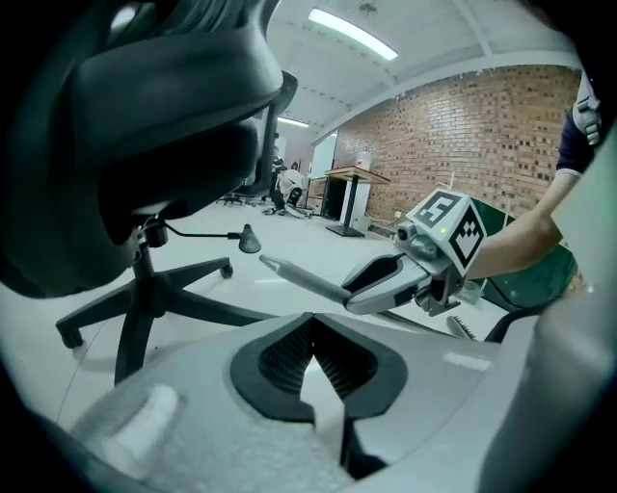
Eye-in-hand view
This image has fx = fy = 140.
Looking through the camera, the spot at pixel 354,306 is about 0.162 m away.
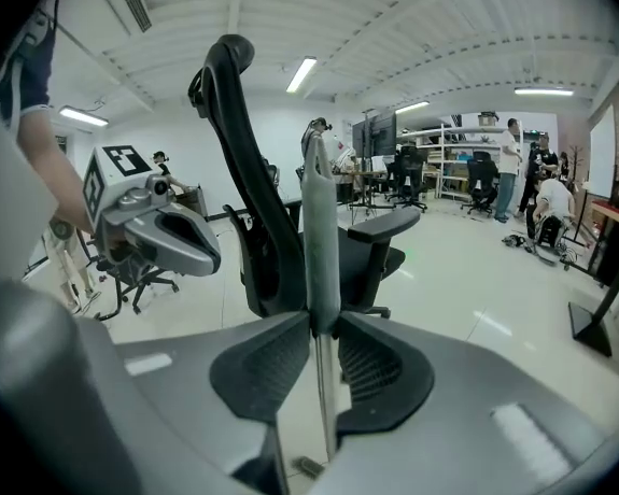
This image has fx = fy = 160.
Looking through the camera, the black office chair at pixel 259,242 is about 0.433 m away.
